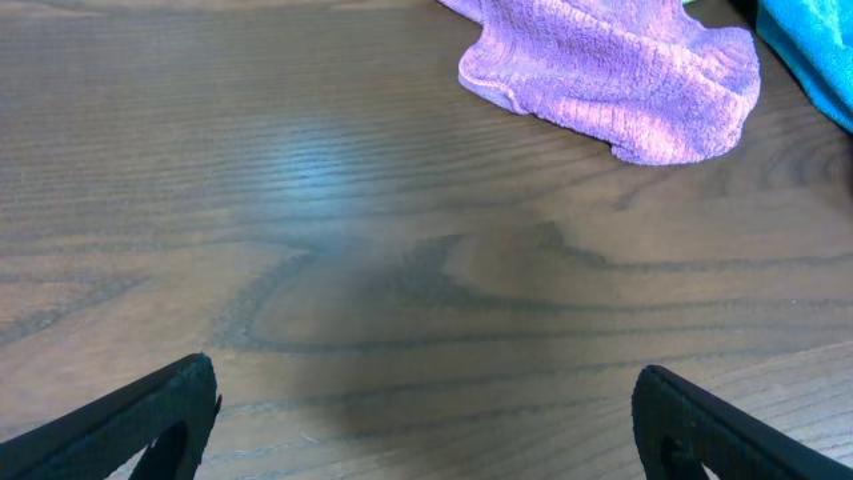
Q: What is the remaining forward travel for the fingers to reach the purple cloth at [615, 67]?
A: That'd be 19.3cm.
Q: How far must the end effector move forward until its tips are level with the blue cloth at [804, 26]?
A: Estimated 26.7cm.
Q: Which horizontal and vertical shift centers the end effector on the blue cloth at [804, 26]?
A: I'd say 26.7cm to the right and 8.2cm up.
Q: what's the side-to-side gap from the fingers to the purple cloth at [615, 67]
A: Maybe 10.9cm to the right.
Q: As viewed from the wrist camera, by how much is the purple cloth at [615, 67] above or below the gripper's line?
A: Offset is 5.8cm up.
